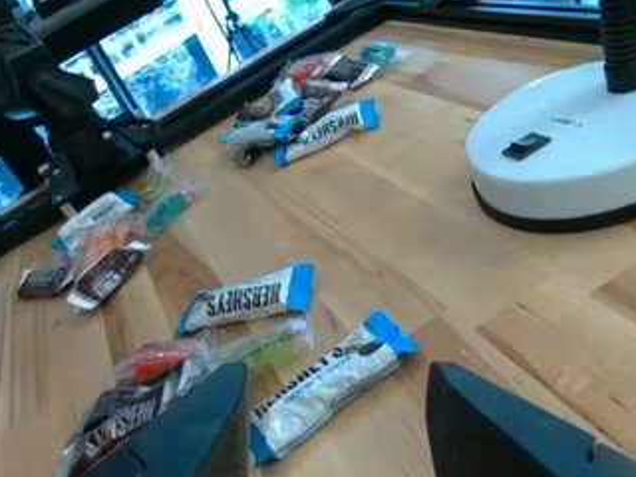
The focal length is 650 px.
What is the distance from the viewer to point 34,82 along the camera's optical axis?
637mm

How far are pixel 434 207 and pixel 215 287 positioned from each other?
0.154m

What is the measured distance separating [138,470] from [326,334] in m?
0.282

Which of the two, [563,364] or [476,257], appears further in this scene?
[476,257]

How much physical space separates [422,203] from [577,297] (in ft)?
0.451

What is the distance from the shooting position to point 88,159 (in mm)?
692

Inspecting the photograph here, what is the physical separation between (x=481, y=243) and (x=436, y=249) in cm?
2.6

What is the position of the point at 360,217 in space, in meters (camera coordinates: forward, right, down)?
(0.430, 0.028, -0.013)

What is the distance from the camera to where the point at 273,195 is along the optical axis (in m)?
0.512

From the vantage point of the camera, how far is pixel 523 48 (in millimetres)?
539

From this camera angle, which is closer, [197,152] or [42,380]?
[42,380]

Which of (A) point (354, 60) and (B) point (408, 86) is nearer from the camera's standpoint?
(B) point (408, 86)

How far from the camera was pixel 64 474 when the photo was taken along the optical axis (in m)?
0.334

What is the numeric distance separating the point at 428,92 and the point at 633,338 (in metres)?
0.331

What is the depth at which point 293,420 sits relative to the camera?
0.285 meters

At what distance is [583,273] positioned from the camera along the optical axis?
0.305 m

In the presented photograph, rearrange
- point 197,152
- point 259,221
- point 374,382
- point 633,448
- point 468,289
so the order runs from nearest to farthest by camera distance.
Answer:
point 633,448
point 374,382
point 468,289
point 259,221
point 197,152

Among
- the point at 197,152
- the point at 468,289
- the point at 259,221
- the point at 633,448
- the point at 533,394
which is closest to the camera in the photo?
the point at 633,448

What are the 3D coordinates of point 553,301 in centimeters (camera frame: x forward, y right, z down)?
(29.7, 10.7, 2.9)

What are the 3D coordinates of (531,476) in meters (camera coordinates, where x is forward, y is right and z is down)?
(0.070, 0.023, 0.026)

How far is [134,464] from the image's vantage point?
0.067 m

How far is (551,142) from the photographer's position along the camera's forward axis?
347mm

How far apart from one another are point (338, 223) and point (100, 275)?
8.02 inches
